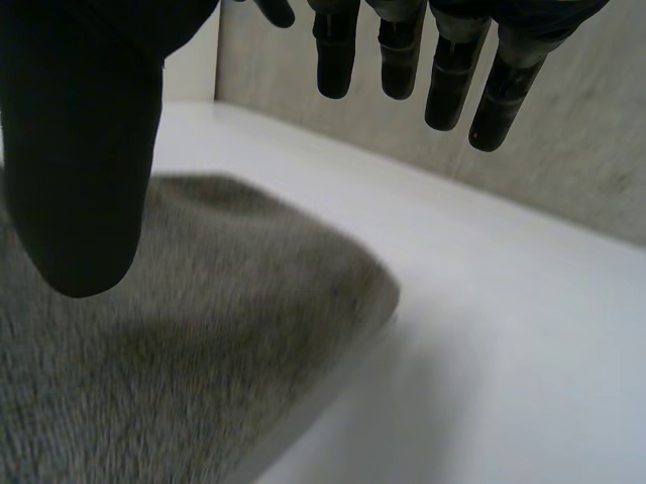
point column 251, row 125 depth value - 76.0 centimetres
camera-to-point column 430, row 289 distance - 32.3 centimetres
camera range to point column 370, row 399 - 20.8 centimetres
range point column 430, row 289 to point column 212, row 34 - 76.6 centimetres
camera range to point column 607, row 416 - 22.8 centimetres
measured distance point column 251, row 125 to point column 296, row 460 - 67.7 centimetres
camera range to point column 201, row 79 - 85.4 centimetres
